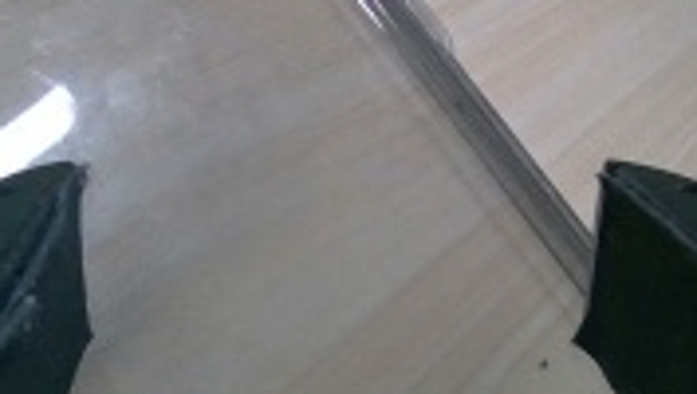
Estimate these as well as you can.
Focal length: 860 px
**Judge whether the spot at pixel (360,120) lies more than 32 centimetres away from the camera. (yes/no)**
No.

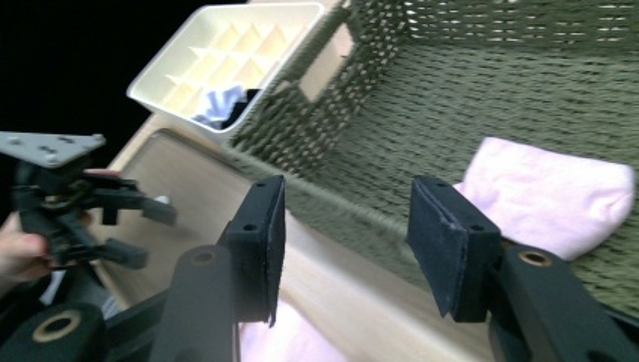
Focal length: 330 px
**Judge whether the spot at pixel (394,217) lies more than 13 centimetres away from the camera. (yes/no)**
Yes.

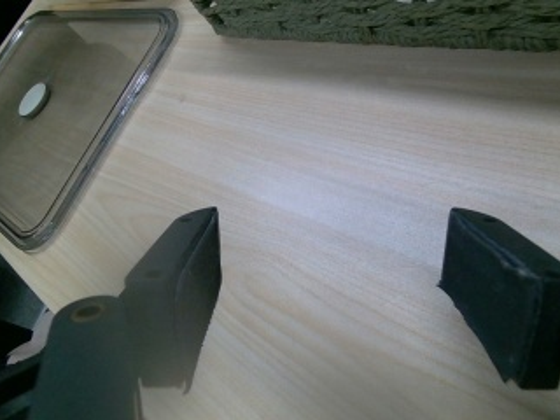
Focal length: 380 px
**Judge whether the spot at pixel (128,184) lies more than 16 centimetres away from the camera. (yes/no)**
Yes.

